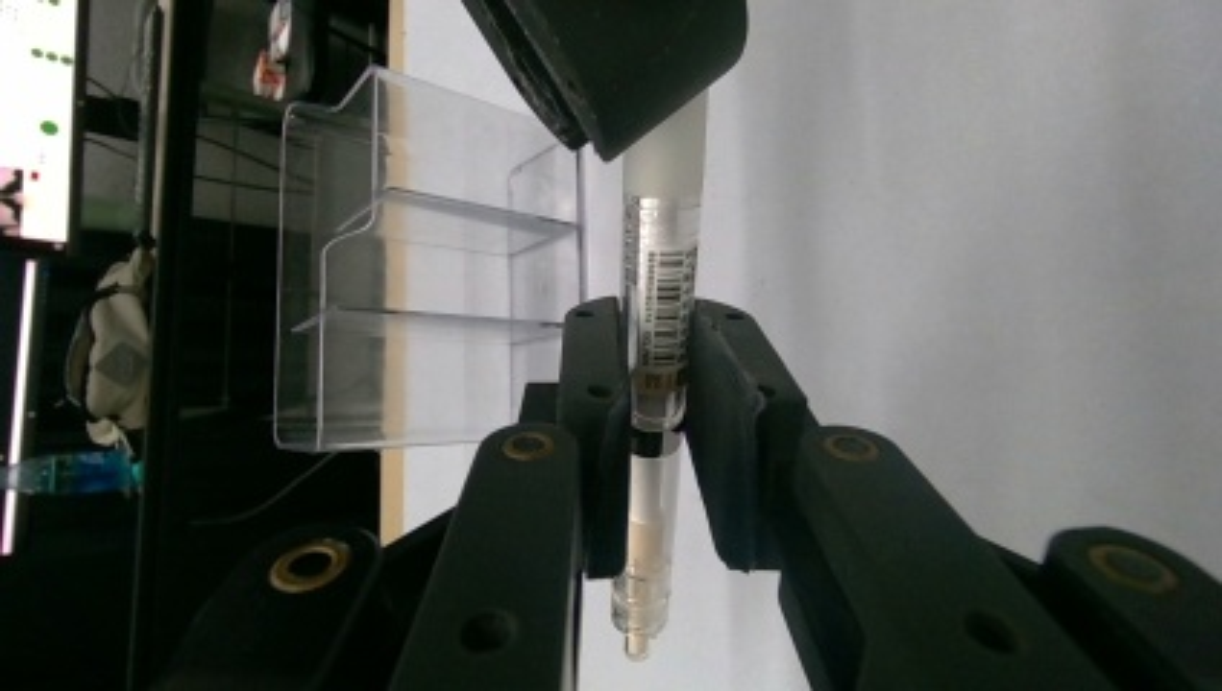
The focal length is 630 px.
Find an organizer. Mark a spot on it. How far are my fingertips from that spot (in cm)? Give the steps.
Where the fingertips would meet: pixel (668, 381), depth ≈ 11.2 cm
Organizer: pixel (430, 182), depth ≈ 21.1 cm
Forward = object depth − fingertip depth = 21.1 − 11.2 = 9.9 cm
Right of the fingertips ≈ -7.1 cm
Down from the fingertips ≈ -6.2 cm
Total distance = √(forward² + right² + down²) = √(9.9² + (-7.1)² + (-6.2)²) = 13.7 cm
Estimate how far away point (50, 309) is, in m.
1.076
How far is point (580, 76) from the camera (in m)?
0.073
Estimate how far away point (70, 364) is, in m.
0.936
